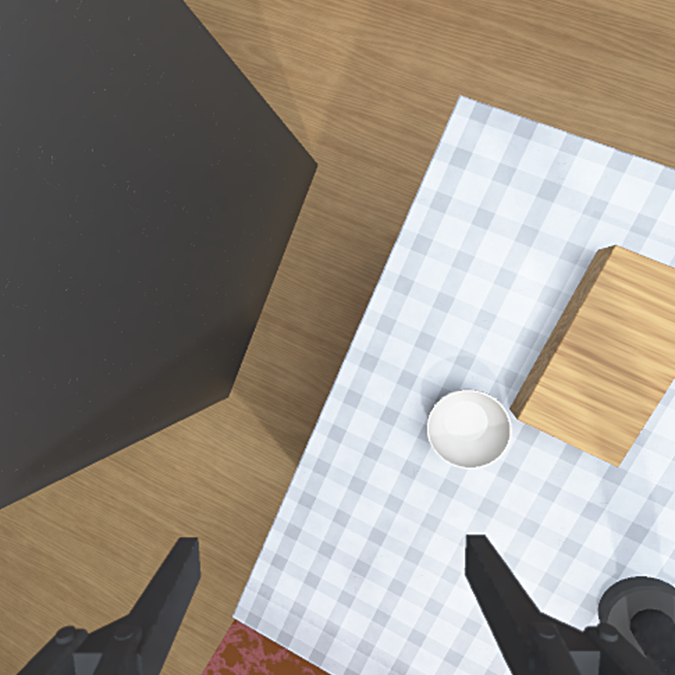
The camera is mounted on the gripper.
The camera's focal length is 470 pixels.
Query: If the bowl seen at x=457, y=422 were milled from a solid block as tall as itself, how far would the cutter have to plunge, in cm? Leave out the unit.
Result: 4
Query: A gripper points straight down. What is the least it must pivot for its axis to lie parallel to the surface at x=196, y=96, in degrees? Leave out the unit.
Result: 0
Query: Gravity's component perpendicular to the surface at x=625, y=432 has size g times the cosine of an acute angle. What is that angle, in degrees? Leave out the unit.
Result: 0
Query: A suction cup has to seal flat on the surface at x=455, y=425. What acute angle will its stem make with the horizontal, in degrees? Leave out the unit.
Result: 90
